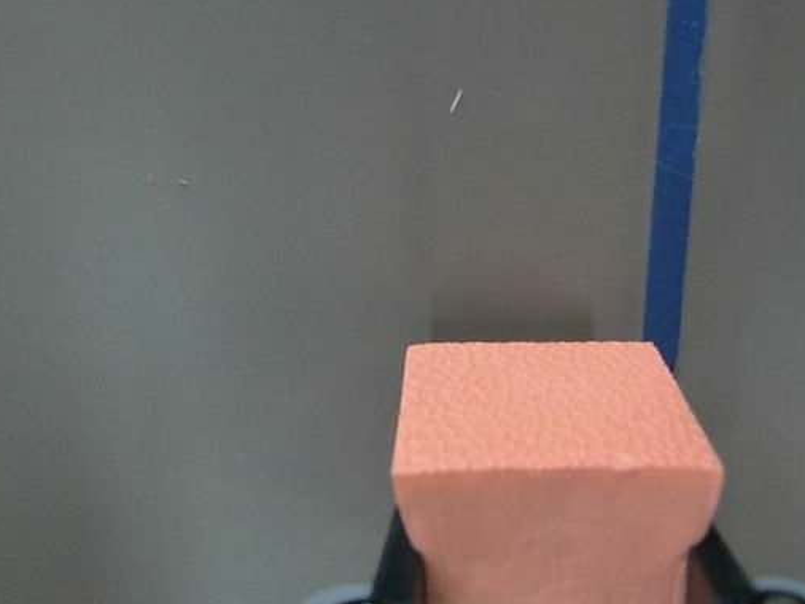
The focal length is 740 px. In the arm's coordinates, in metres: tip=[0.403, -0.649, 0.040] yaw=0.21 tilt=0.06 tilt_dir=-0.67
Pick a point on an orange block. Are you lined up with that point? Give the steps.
Orange block: at (557, 469)
Where the gripper would land: (546, 542)
Offset right in the image ≈ 0.000 m
Offset up in the image ≈ 0.030 m
Image right, in the arm's axes = (cos(yaw), sin(yaw)) = (cos(0.21), sin(0.21)) = (0.978, 0.208)
Image up, in the arm's axes = (-sin(yaw), cos(yaw)) = (-0.208, 0.978)
Move = offset right · image right + offset up · image up = 0.000 · (0.978, 0.208) + 0.030 · (-0.208, 0.978) = (-0.006, 0.029) m
Goal = tip + move = (0.403, -0.649) + (-0.006, 0.029) = (0.397, -0.620) m
Distance to move = √((-0.006)² + 0.029²) = 0.030 m
Lined up (within 0.02 m)? 0.030 ≥ 0.02, so no
